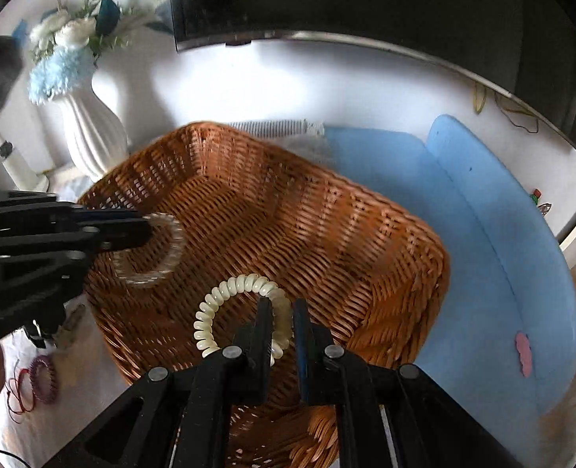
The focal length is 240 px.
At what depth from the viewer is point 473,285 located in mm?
195

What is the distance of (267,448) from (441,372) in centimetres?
15.0

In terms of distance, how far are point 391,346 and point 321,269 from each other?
0.092m

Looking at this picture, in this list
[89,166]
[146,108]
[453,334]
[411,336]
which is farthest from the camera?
[146,108]

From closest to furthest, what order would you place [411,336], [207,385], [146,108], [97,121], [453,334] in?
[207,385] → [411,336] → [453,334] → [97,121] → [146,108]

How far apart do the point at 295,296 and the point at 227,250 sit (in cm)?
7.1

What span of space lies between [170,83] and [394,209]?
1.154 ft

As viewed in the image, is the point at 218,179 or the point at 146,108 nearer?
the point at 218,179

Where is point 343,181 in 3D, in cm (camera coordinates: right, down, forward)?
(4.2, -4.0, 17.8)

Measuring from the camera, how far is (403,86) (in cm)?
30.8

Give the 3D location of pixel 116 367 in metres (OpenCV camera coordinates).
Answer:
(-0.143, 0.110, 0.141)

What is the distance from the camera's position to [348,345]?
5.74 inches

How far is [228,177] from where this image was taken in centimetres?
25.3

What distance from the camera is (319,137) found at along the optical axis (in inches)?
12.62

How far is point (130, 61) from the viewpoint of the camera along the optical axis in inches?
9.29

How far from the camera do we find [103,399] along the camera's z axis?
0.395 feet

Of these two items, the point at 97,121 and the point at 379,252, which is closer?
the point at 379,252

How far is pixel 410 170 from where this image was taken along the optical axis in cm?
30.6

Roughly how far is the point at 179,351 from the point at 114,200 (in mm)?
171

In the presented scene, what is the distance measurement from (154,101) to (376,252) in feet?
1.242

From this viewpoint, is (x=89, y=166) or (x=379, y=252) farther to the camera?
(x=89, y=166)

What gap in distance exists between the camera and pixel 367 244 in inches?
7.01

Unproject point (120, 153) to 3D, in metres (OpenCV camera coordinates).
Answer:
(-0.248, -0.123, 0.285)
